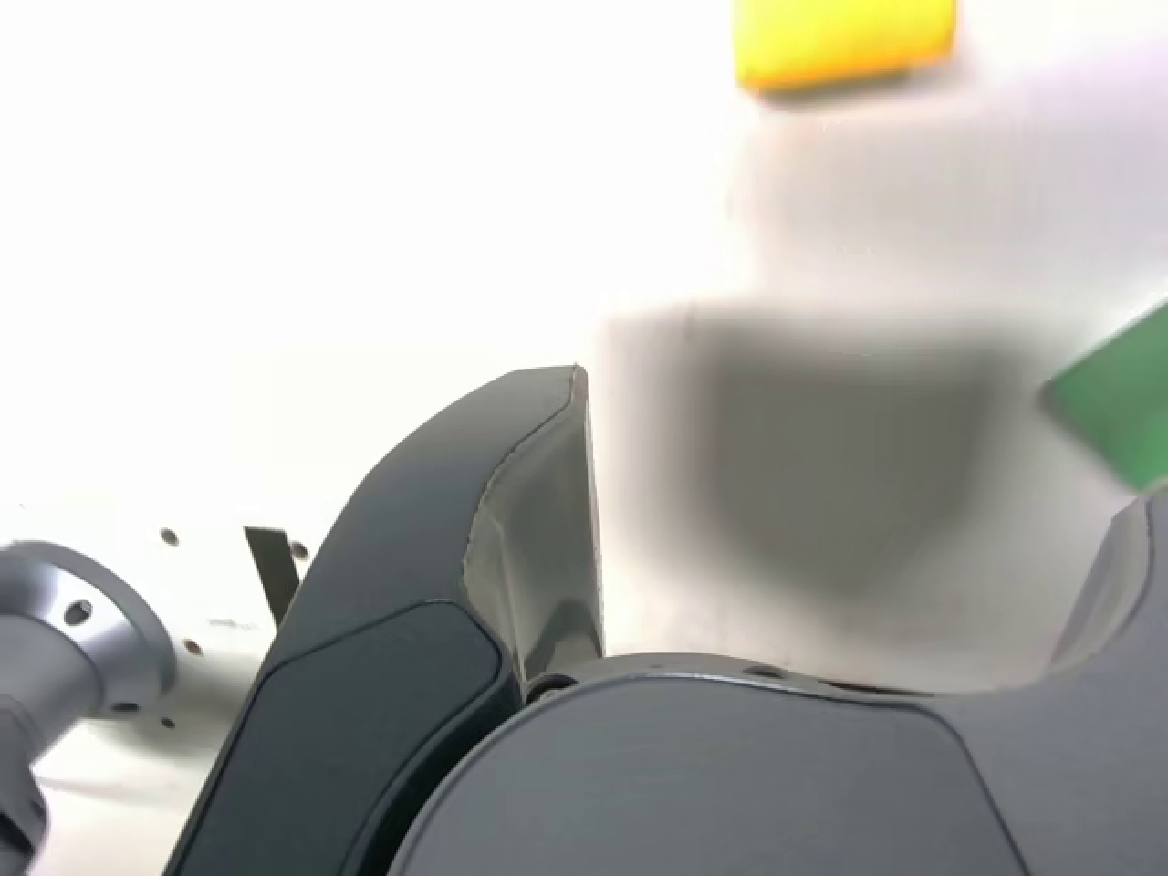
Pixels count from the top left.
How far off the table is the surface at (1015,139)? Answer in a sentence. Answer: Its height is 0 mm.
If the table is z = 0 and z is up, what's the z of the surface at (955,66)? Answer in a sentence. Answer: It's 0 mm up.
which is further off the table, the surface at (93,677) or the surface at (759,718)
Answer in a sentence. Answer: It's the surface at (759,718).
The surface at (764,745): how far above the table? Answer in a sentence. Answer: Its height is 164 mm.
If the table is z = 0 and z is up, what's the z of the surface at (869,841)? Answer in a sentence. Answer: Its height is 171 mm.
